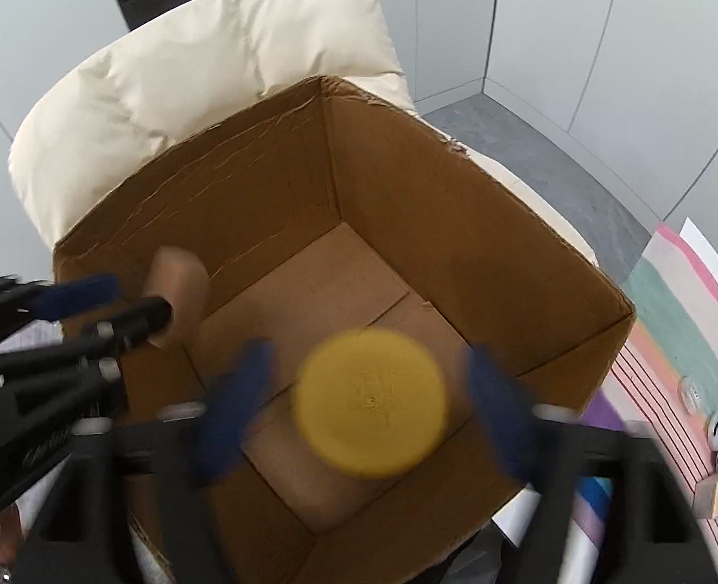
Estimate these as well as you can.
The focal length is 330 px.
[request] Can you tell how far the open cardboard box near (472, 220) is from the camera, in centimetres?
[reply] Approximately 21.5 centimetres
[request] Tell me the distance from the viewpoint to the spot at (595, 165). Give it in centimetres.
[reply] Approximately 90.3 centimetres
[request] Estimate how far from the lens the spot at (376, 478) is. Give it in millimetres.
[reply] Approximately 303 millimetres
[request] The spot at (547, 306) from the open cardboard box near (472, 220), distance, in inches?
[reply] Approximately 3.1 inches
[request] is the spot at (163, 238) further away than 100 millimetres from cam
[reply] Yes
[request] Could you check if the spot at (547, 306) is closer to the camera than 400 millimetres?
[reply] Yes
